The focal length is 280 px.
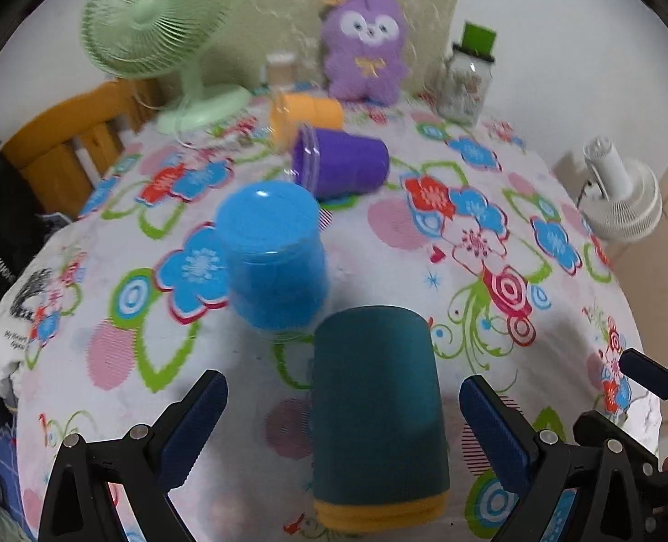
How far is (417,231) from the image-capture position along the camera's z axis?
0.780 ft

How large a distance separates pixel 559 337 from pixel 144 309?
35.0 cm

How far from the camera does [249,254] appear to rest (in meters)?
0.12

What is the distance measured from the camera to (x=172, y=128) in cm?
34.1

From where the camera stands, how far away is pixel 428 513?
0.08 meters

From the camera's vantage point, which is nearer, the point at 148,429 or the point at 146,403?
the point at 148,429

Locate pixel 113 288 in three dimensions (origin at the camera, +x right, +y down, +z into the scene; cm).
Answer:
(-19.4, 1.1, 19.2)

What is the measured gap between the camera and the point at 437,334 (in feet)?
0.60

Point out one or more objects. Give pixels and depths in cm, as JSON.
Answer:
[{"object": "teal cup", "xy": [378, 413], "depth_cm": 10.2}]

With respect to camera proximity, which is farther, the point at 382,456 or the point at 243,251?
the point at 243,251

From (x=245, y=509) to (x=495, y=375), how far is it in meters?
0.19

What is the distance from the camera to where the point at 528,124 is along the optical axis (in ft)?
1.64

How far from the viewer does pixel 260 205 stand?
0.440ft

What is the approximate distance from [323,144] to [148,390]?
8.56 inches

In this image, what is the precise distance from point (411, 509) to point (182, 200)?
0.998ft

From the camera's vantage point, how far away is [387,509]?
7.6cm

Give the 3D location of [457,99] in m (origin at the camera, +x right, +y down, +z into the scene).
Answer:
(0.193, -0.279, 0.357)

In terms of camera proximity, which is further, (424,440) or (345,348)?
(345,348)
